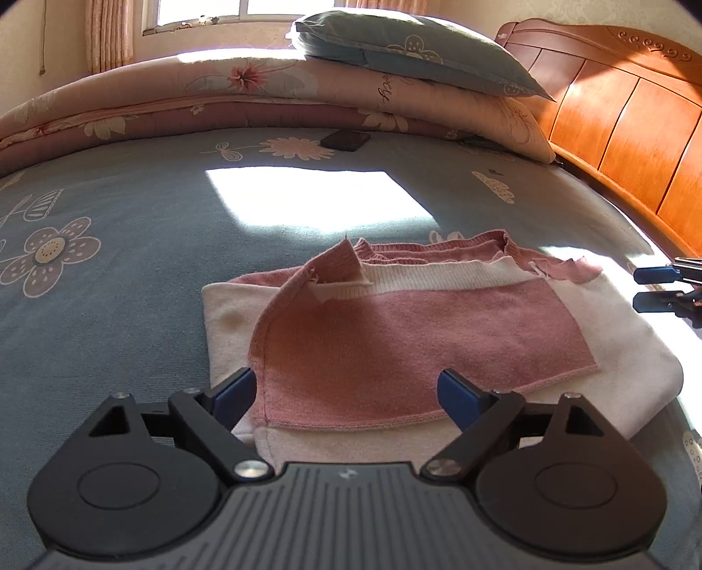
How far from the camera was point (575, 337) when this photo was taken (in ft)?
0.869

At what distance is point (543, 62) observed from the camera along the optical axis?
2.928 ft

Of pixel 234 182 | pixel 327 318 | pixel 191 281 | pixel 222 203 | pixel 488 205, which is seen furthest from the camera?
pixel 488 205

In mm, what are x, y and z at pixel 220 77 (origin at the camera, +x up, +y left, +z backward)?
(494, 288, -577)

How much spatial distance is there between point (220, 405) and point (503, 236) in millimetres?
387

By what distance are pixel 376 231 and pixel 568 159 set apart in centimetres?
93.5

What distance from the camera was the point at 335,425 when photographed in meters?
0.191

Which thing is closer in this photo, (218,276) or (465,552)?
(465,552)

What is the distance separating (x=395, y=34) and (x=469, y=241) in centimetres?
58.2

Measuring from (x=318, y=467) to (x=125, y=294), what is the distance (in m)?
0.286

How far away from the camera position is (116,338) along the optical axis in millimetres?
221

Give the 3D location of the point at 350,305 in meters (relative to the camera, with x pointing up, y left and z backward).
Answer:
(-0.008, -0.002, -0.264)

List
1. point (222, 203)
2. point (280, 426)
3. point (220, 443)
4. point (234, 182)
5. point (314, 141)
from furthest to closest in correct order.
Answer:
point (314, 141), point (234, 182), point (222, 203), point (280, 426), point (220, 443)

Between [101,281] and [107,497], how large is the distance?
1.015 feet

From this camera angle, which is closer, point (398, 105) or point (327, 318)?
point (327, 318)

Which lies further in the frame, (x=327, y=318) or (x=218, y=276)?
(x=218, y=276)

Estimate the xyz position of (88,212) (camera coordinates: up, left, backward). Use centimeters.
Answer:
(12.2, 38.2, -35.7)

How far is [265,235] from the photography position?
352 mm

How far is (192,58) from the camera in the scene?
561mm

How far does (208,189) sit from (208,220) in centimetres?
9.6

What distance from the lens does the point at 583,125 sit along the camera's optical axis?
77.2cm

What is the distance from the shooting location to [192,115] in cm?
62.9

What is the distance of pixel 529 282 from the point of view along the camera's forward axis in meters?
0.313
